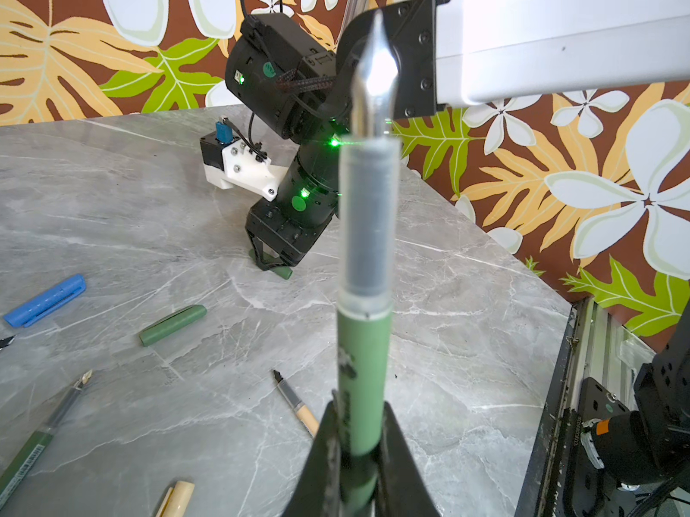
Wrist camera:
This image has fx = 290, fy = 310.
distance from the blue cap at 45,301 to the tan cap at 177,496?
19.7 cm

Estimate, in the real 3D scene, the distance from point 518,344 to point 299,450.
34.6 cm

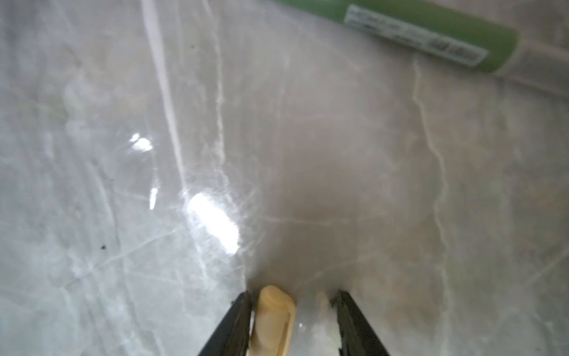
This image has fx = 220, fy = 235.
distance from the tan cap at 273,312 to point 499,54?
11.3 cm

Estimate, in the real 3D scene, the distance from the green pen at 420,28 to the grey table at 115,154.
11.3 cm

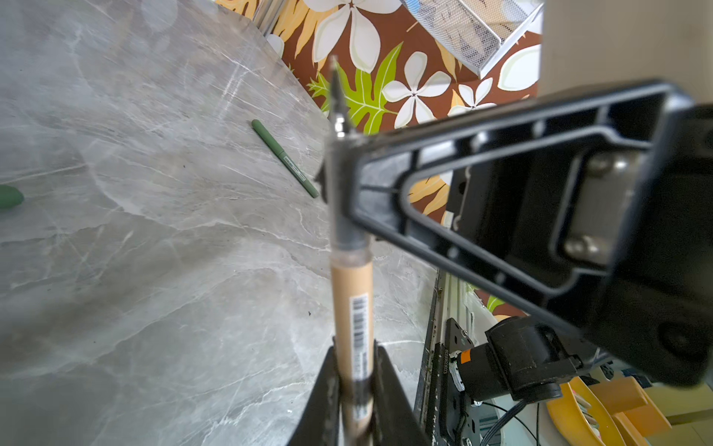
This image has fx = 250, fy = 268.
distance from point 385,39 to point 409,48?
5.8 cm

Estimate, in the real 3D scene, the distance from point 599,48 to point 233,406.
26.3 cm

